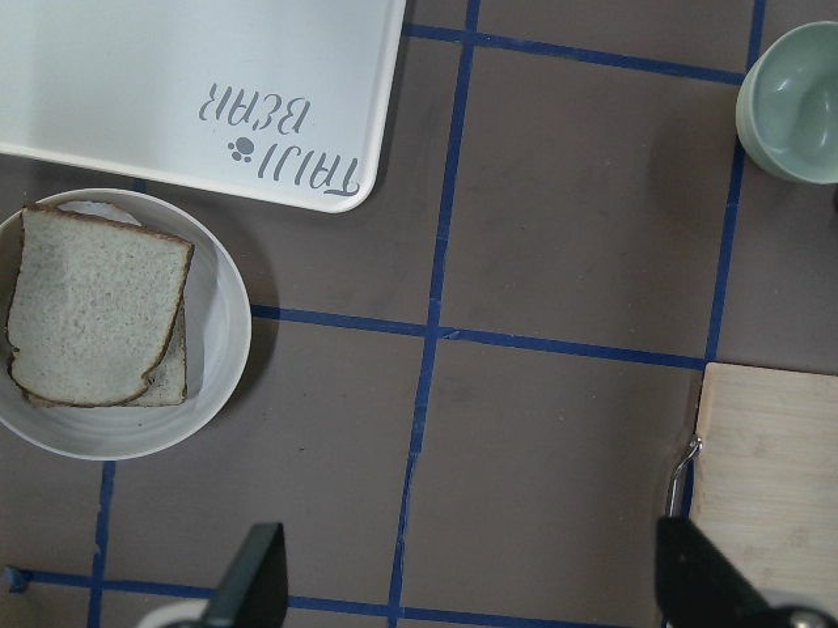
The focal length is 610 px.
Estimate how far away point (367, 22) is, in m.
0.480
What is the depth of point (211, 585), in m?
0.502
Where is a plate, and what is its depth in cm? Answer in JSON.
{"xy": [80, 432], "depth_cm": 47.2}
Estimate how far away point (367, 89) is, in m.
0.483
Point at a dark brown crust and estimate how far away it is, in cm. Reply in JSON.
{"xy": [42, 208], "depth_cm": 44.4}
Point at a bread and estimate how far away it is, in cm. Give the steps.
Position in the image: (97, 297)
Edge pixels: (70, 405), (109, 220)
Apparent span = √((109 - 70)² + (405 - 220)²) = 189 px
True span ≈ 14.2 cm
Distance from the camera = focal length × true span / apparent span = 610 × 14.2 / 189 = 45.8 cm
